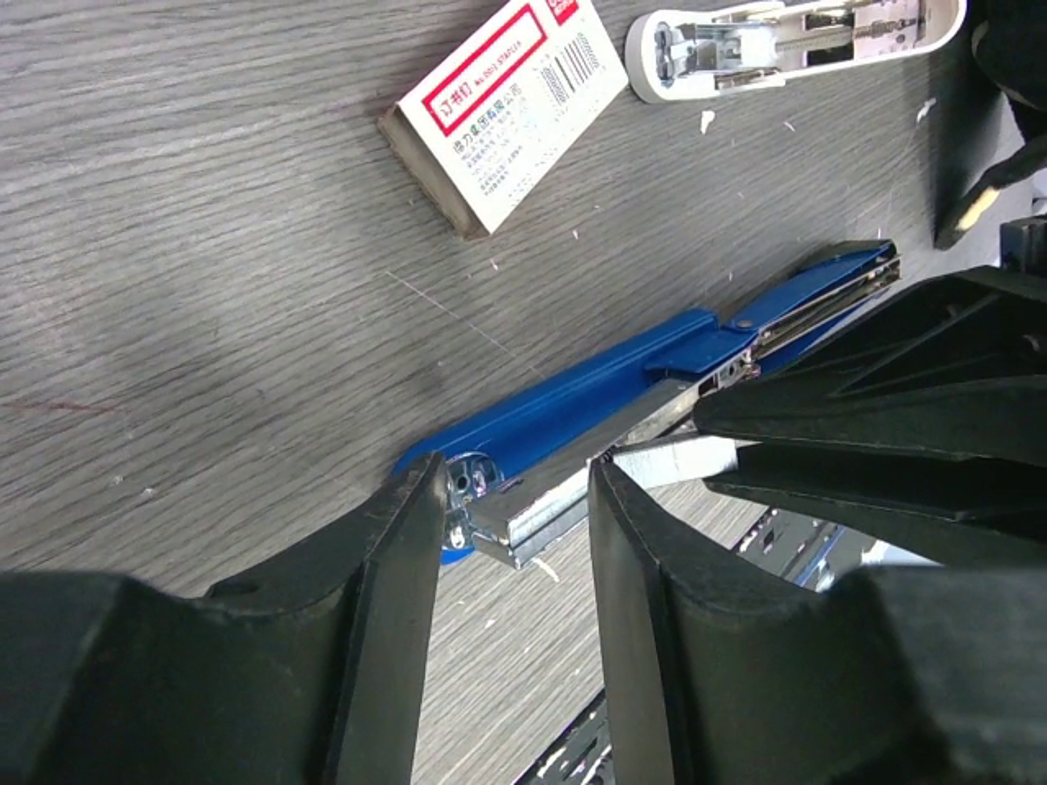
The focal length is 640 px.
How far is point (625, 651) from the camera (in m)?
0.10
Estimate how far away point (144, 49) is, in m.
0.12
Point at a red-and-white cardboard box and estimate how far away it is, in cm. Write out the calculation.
Pixel: (493, 118)
Edge pixels: (460, 46), (560, 156)
Size in the image = sqrt((560 - 460)**2 + (156 - 46)**2) = 149 px
Physical size ~ 3.7 cm
Depth = focal length * physical size / size in the image = 640 * 3.7 / 149 = 15.9 cm
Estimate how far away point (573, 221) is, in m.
0.20
